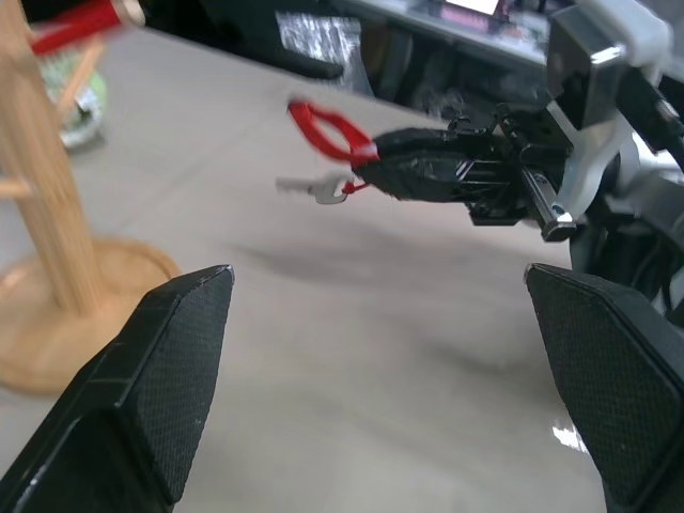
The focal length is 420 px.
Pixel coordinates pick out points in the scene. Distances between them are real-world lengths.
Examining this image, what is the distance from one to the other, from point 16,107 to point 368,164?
0.170 meters

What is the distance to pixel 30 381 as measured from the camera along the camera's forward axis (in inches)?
9.49

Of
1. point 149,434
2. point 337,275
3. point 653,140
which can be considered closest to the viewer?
point 149,434

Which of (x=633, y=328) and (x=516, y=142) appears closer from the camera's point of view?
(x=633, y=328)

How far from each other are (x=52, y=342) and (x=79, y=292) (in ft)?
0.112

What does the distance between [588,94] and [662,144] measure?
3.7 cm

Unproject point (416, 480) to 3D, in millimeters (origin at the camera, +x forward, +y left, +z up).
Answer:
(230, -41, -123)

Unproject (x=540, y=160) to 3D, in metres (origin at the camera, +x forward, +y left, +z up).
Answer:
(0.231, -0.109, 0.053)

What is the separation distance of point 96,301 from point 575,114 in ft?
0.989

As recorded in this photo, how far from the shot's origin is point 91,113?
0.383 meters

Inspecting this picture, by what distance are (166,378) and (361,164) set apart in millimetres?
186

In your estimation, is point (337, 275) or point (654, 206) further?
point (337, 275)

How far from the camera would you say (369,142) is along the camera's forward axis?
9.17 inches

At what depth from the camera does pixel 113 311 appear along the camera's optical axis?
0.907 feet

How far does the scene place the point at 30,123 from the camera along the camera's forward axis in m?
0.199

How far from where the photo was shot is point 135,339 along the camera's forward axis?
6.5cm

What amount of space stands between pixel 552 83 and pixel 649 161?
0.265 feet

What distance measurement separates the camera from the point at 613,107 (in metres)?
0.194

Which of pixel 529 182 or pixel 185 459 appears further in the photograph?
pixel 529 182

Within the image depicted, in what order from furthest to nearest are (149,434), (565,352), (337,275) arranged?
(337,275), (565,352), (149,434)

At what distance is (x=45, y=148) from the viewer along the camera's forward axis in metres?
0.211

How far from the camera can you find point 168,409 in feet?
0.216

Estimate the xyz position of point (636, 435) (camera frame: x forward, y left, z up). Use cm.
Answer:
(6.4, -4.5, -2.7)
